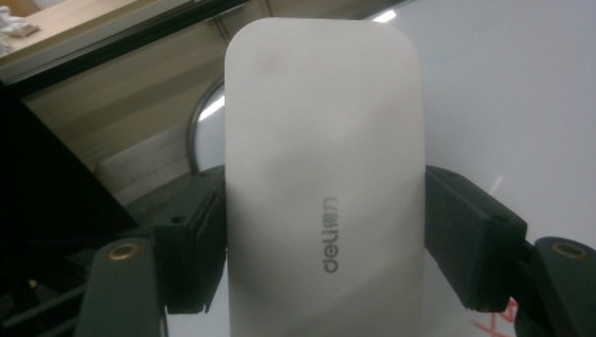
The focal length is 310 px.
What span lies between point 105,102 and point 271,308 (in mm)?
1407

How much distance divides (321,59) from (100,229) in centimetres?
145.6

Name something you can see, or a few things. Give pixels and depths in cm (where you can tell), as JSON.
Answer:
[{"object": "board", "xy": [516, 88]}, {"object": "eraser", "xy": [326, 182], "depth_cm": 9.1}]

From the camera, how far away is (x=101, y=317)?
0.165 feet

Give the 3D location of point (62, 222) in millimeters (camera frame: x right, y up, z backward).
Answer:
(-889, -204, -1164)

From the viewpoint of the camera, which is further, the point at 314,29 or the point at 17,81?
the point at 17,81

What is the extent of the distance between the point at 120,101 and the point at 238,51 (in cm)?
138.1

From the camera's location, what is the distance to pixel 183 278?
71 millimetres

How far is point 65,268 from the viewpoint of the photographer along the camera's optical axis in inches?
50.38

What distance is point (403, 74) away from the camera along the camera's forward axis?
9.4 cm

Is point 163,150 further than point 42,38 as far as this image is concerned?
Yes

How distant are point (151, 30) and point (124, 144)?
722 mm

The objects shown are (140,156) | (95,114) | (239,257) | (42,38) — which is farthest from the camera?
(140,156)

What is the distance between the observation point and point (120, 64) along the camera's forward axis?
1.175 m

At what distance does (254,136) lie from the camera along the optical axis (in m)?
0.090

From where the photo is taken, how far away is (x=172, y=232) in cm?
6.8

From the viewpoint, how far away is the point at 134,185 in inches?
61.59

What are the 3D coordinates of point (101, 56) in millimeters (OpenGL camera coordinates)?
(-512, 291, -804)
